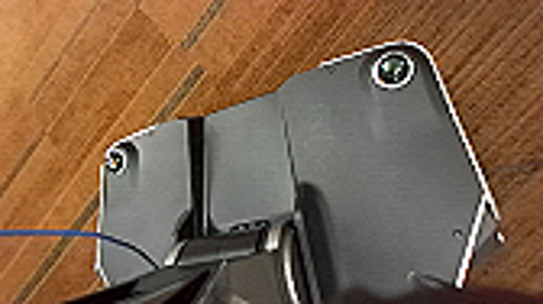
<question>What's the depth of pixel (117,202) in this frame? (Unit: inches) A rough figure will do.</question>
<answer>22</answer>
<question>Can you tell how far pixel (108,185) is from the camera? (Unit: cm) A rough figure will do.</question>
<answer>58</answer>
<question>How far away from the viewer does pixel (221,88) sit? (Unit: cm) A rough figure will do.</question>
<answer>83</answer>
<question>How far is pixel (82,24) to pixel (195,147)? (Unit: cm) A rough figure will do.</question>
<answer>75</answer>
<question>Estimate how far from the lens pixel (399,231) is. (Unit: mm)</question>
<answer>384</answer>
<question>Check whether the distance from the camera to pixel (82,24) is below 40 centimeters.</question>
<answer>No</answer>
